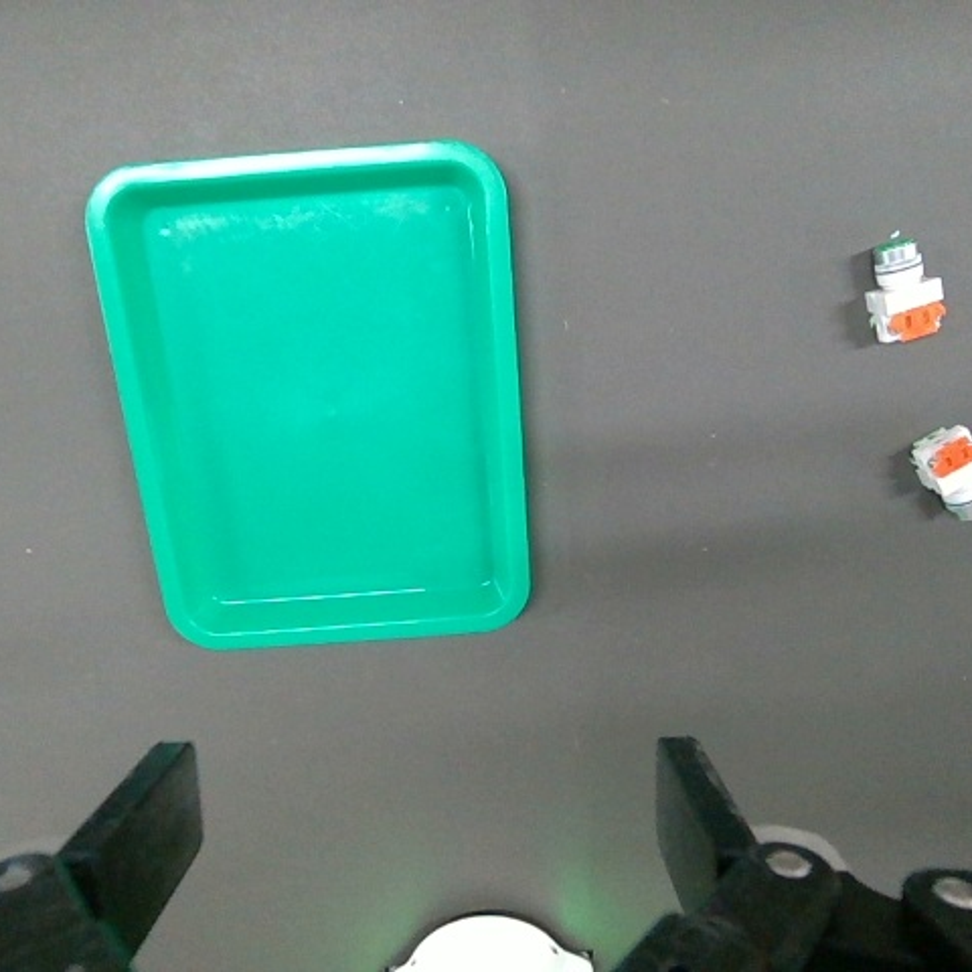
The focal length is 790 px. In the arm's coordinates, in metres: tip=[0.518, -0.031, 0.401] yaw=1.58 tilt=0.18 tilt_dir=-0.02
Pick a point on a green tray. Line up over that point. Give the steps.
Green tray: pixel (308, 304)
Going straight down, the gripper lands at: (467, 431)
Offset right in the picture ≈ -0.104 m
Offset up in the picture ≈ 0.090 m
Picture right, in the arm's axes = (cos(yaw), sin(yaw)) = (cos(1.58), sin(1.58)) = (-0.009, 1.000)
Picture up, in the arm's axes = (-sin(yaw), cos(yaw)) = (-1.000, -0.009)
Move = offset right × picture right + offset up × picture up = -0.104 × (-0.009, 1.000) + 0.090 × (-1.000, -0.009) = (-0.089, -0.105) m
Goal = tip + move = (0.518, -0.031) + (-0.089, -0.105) = (0.429, -0.136) m
Distance to move = √((-0.089)² + (-0.105)²) = 0.138 m
Lined up to begin with (within 0.02 m)? 0.138 ≥ 0.02, so no
